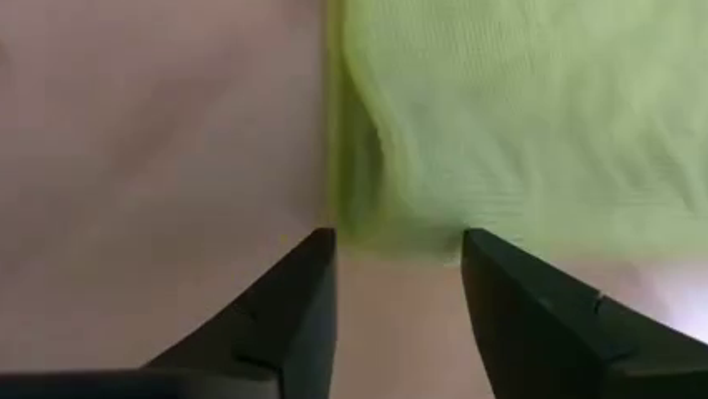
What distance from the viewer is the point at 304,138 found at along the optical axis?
12.2cm

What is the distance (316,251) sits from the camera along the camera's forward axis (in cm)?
9.1

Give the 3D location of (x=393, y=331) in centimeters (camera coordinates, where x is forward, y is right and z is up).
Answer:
(12.6, 0.9, -3.0)

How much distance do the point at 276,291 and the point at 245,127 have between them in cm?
5.1

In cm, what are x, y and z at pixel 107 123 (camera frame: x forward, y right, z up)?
(10.7, -4.9, 1.5)

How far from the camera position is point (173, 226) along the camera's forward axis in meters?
0.110

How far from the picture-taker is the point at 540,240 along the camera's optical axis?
141 millimetres

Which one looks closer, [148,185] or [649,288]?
[148,185]

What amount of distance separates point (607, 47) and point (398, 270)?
9.4cm

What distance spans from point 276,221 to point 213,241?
14mm

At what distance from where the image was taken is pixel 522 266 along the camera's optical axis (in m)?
0.086

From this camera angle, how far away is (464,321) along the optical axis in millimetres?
134

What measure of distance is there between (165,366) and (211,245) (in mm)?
57

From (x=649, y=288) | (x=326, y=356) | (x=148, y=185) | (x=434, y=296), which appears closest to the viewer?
(x=326, y=356)

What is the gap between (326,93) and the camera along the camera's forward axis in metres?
0.124

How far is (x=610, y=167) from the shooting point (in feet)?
0.501

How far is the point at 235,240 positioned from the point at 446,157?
0.054 meters

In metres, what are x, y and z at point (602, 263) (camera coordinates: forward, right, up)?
(0.151, 0.069, -0.018)

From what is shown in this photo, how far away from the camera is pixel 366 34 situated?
0.128 meters

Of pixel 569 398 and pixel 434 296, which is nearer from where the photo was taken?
pixel 569 398

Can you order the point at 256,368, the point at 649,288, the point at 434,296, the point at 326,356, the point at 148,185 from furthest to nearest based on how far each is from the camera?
the point at 649,288 > the point at 434,296 > the point at 148,185 > the point at 326,356 > the point at 256,368

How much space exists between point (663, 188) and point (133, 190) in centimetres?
14.6

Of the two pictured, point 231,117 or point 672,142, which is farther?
point 672,142
